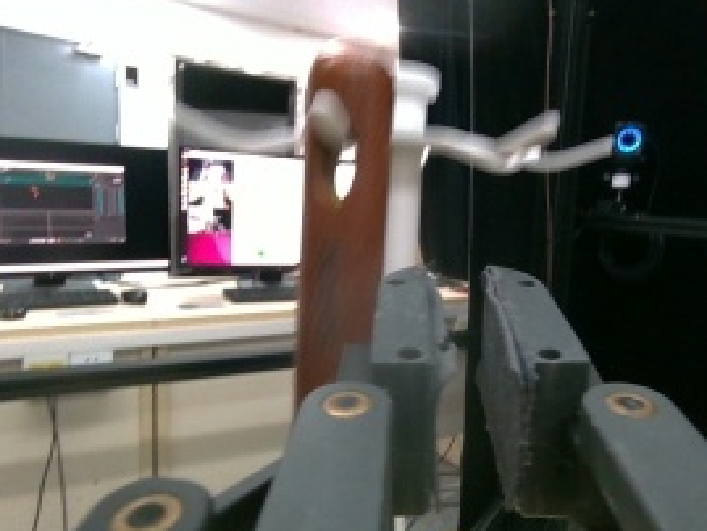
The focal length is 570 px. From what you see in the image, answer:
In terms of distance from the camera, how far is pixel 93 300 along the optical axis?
145.1 cm

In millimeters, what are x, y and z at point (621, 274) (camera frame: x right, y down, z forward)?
(651, 22, 1330)

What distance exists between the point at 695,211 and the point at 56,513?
1.55m

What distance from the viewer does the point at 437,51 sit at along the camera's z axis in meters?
1.48

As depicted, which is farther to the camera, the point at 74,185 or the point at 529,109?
the point at 74,185

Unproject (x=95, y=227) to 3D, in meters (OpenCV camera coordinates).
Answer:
(-0.681, -0.101, 1.582)

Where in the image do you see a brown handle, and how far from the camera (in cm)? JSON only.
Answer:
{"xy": [340, 227], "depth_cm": 12.4}

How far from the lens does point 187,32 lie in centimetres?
416.0

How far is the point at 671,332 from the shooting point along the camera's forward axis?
1.22 meters

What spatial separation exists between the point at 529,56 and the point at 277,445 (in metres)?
1.19

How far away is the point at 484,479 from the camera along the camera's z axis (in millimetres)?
1467

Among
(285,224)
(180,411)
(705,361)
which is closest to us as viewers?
(705,361)

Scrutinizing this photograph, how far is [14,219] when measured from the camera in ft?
4.90

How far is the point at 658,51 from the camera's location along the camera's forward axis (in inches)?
47.88

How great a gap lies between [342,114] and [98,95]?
4.55 m

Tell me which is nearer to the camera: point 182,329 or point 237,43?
point 182,329

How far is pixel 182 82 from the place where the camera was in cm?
384.4

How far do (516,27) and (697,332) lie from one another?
80.5 cm
